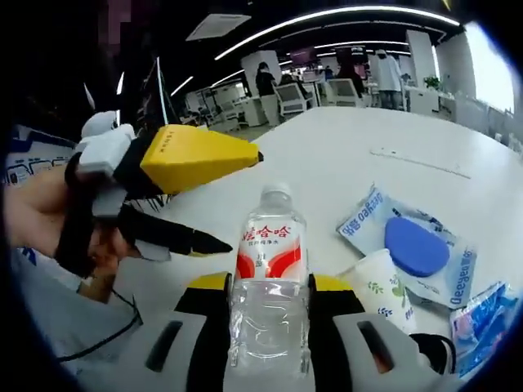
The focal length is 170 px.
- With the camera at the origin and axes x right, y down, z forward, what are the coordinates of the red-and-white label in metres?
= 0.003, 0.031, 0.099
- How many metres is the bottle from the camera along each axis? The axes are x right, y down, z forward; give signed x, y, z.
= 0.001, 0.052, 0.082
